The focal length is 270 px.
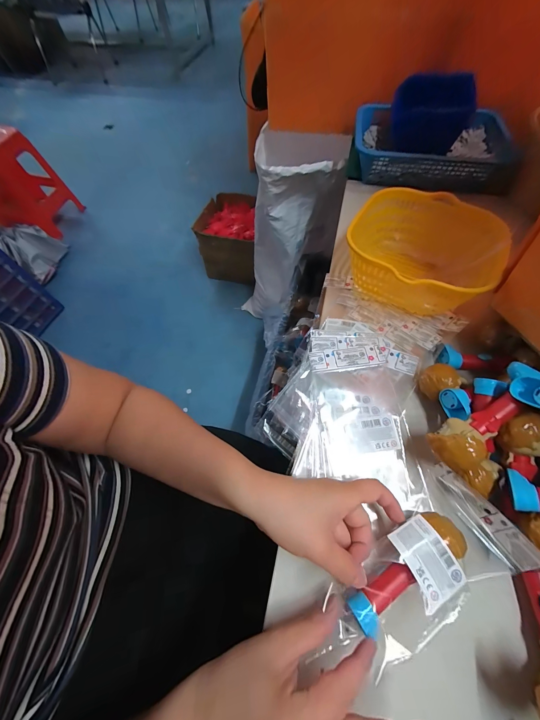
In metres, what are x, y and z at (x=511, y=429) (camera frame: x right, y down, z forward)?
(0.234, 0.067, 0.258)

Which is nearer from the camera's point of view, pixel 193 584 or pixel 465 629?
pixel 465 629

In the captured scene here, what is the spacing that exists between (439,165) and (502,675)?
685mm

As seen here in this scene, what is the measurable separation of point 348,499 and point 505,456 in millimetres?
175

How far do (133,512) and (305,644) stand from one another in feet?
0.945

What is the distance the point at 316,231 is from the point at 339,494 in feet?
2.710

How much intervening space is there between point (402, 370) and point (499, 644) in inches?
10.45

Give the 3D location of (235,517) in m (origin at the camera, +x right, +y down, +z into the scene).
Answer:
(-0.053, 0.244, 0.412)

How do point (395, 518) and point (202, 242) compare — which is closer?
point (395, 518)

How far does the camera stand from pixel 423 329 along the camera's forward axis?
37.2cm

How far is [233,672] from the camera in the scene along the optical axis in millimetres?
198

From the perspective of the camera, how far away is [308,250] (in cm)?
91.8

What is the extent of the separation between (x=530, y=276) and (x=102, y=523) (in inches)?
22.32

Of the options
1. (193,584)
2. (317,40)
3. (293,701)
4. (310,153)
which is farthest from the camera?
(310,153)

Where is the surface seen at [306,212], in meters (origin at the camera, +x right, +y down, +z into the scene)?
(0.105, -0.429, 0.772)

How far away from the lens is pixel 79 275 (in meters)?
1.459

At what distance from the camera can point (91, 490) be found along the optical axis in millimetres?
305

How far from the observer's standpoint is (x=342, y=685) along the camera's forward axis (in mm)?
186

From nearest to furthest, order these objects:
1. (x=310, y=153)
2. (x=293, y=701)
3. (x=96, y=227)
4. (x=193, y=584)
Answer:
(x=293, y=701) → (x=193, y=584) → (x=310, y=153) → (x=96, y=227)

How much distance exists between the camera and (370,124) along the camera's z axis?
568 millimetres

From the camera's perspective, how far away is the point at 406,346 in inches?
14.27

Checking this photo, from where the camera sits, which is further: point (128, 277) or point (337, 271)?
point (128, 277)

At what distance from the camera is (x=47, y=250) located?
138.2cm
